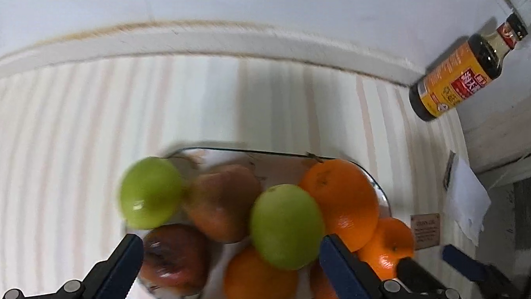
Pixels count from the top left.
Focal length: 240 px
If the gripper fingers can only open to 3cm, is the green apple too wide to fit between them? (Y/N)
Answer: Y
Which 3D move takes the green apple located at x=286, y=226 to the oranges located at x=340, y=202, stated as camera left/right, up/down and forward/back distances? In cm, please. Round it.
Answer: 5 to the right, 1 up, 2 forward
